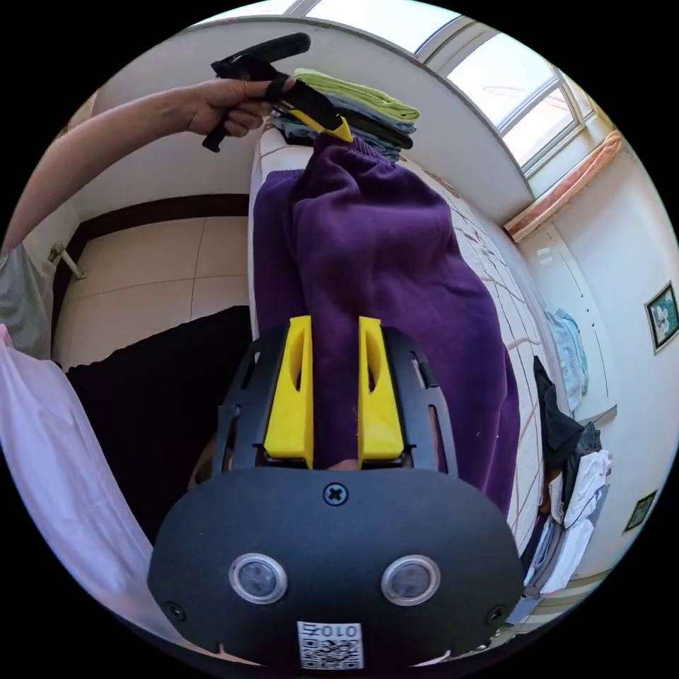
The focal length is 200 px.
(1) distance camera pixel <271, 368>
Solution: approx. 8.8 cm
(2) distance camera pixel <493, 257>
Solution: approx. 52.8 cm
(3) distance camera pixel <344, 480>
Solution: approx. 4.8 cm
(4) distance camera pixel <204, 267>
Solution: approx. 68.2 cm
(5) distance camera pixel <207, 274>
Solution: approx. 68.1 cm
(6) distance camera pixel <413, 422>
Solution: approx. 6.9 cm
